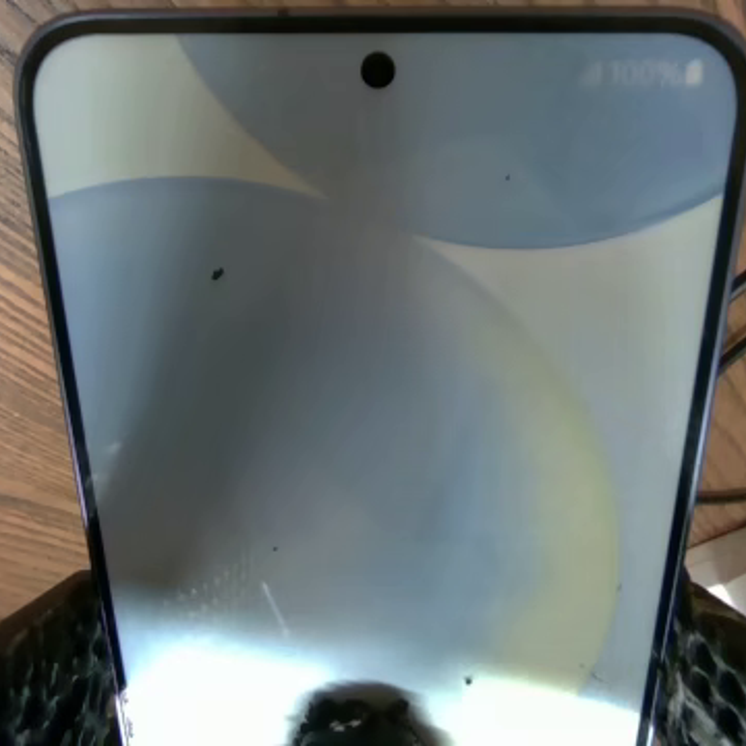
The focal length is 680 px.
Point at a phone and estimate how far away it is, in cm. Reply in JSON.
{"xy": [388, 214], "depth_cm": 6.8}
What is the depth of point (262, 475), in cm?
8.0
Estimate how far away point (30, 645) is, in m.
0.072
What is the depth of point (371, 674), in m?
0.090
